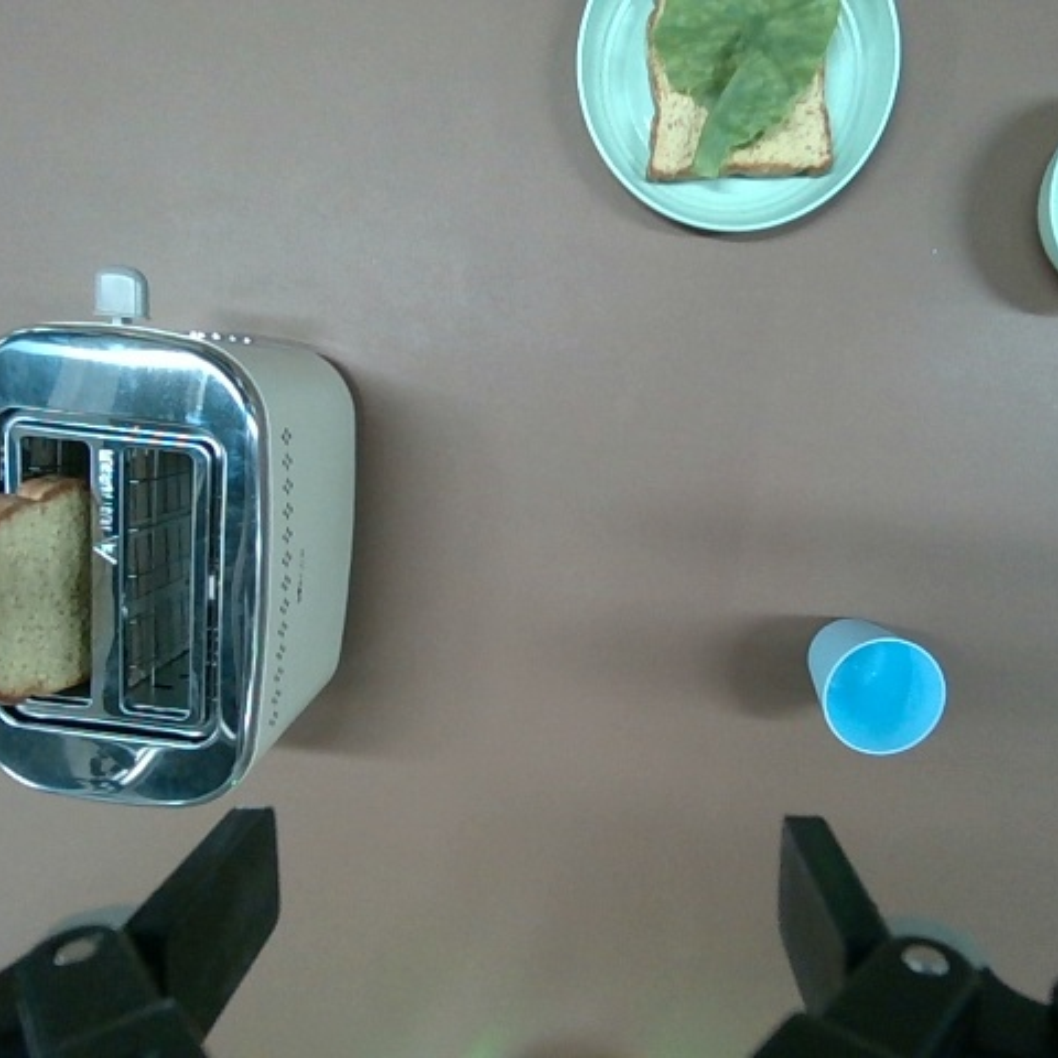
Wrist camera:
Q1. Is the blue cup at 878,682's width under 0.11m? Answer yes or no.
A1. yes

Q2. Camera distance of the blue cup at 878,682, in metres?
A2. 0.591m

